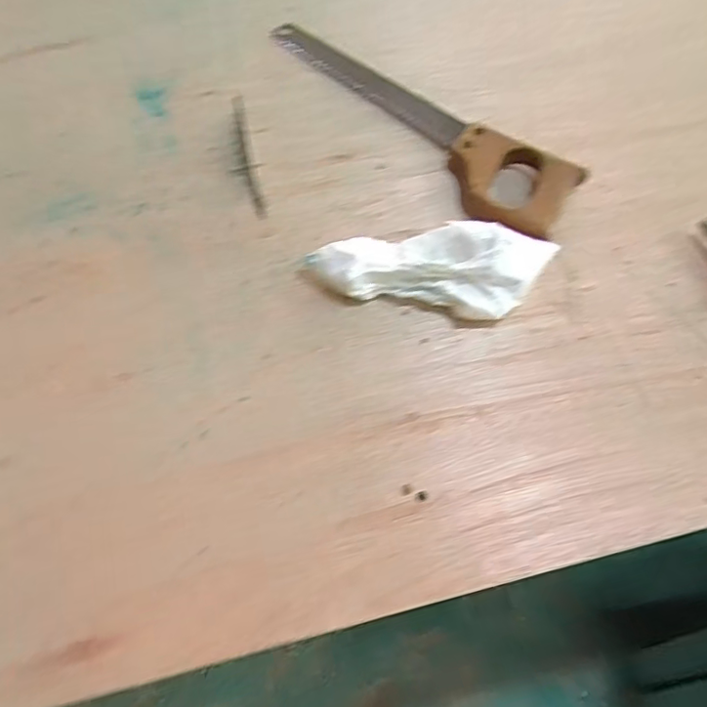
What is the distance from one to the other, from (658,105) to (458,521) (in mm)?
470

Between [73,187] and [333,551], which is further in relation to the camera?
[73,187]

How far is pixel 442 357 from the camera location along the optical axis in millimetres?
442

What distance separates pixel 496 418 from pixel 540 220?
174 mm

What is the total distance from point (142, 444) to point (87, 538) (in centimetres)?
7.1

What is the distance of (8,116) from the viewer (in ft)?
1.84

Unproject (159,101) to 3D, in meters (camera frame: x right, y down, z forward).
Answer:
(-0.196, -0.256, 0.569)

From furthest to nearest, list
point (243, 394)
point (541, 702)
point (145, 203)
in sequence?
point (541, 702)
point (145, 203)
point (243, 394)

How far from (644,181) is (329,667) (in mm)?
971

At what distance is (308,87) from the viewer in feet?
1.89

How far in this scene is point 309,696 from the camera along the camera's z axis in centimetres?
103.4

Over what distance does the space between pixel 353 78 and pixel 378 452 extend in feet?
1.29

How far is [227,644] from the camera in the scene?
0.35m

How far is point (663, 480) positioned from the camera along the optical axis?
1.300ft

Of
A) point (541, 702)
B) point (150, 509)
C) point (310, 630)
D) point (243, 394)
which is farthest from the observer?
point (541, 702)

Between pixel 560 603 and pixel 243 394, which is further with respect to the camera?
pixel 560 603

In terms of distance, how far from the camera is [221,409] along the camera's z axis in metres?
0.42

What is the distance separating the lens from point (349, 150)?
541mm

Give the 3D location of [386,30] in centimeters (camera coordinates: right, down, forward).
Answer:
(3.6, -35.5, 61.8)

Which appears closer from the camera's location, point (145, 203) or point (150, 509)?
point (150, 509)

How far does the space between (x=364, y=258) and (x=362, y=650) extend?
889 millimetres

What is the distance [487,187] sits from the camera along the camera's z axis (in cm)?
49.0

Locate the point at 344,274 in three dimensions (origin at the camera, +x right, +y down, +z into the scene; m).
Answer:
(-0.007, -0.062, 0.446)
